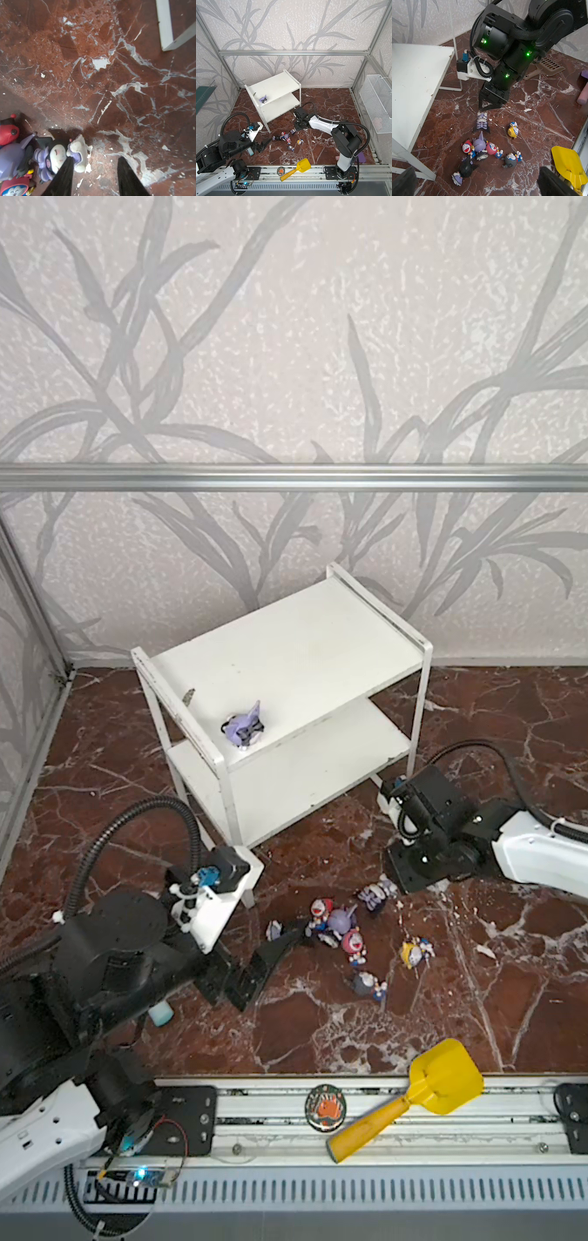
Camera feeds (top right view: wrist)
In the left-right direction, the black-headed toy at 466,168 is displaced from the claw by 0.023m left.
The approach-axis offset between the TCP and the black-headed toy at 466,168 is 0.138m.
